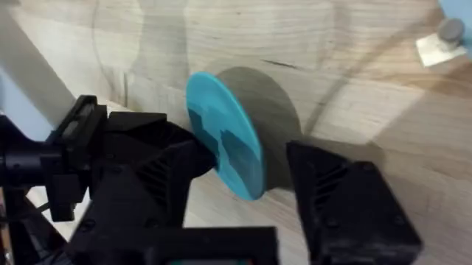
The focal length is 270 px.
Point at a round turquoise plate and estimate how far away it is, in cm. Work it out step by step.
Pixel: (222, 124)
Endpoints: (192, 76), (262, 194)
Size in pixels = √((262 - 192)² + (194 - 76)²) = 137 px
True size ≈ 11.3 cm
Distance from the camera = focal length × true size / size in pixels = 270 × 11.3 / 137 = 22.3 cm
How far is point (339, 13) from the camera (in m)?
0.18
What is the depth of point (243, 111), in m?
0.19
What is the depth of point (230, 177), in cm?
24.7
